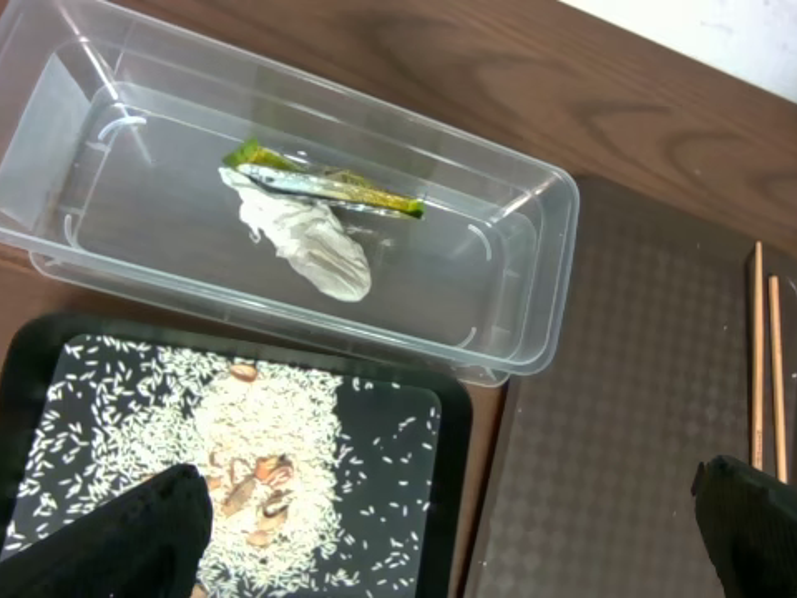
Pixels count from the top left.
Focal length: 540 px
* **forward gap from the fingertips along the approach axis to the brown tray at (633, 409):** 0.28 meters
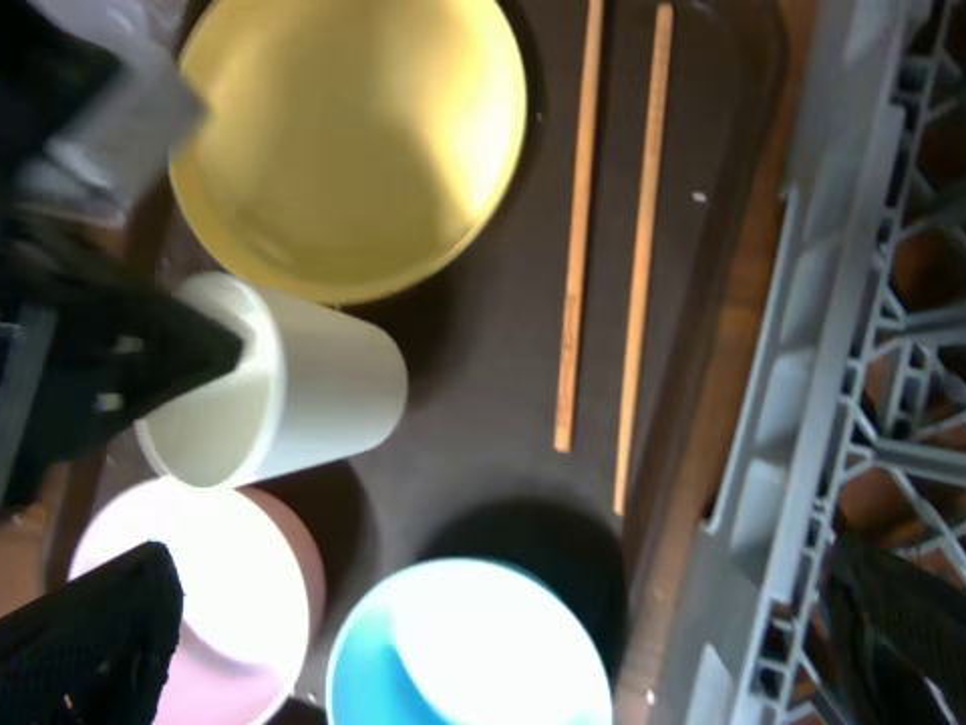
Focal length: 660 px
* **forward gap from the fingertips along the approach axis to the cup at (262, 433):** 0.12 meters
